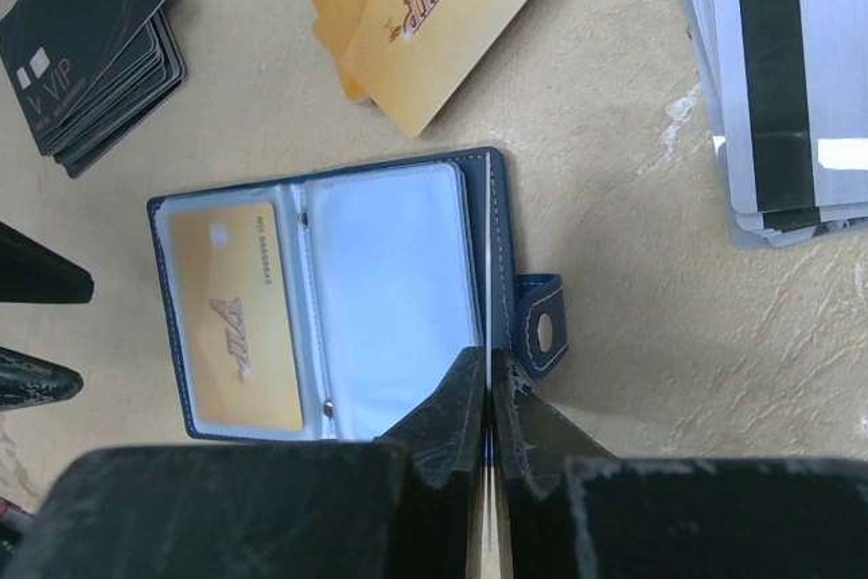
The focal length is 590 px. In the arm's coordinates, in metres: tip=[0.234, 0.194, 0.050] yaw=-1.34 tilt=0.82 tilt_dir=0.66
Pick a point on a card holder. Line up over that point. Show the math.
Card holder: pixel (326, 269)
Spot straight below the gripper: (537, 340)
Offset right in the image ~ -0.076 m
Offset up in the image ~ 0.019 m
Image right, in the arm's axes = (cos(yaw), sin(yaw)) = (cos(-1.34), sin(-1.34)) = (0.229, -0.973)
Image up, in the arm's axes = (-sin(yaw), cos(yaw)) = (0.973, 0.229)
Move = offset right * image right + offset up * image up = -0.076 * (0.229, -0.973) + 0.019 * (0.973, 0.229) = (0.001, 0.078) m
Goal = tip + move = (0.234, 0.194) + (0.001, 0.078) = (0.235, 0.272) m
Length of the move = sqrt(0.001**2 + 0.078**2) = 0.078 m
Lined up before the move (within 0.02 m)? 0.078 >= 0.02, so no
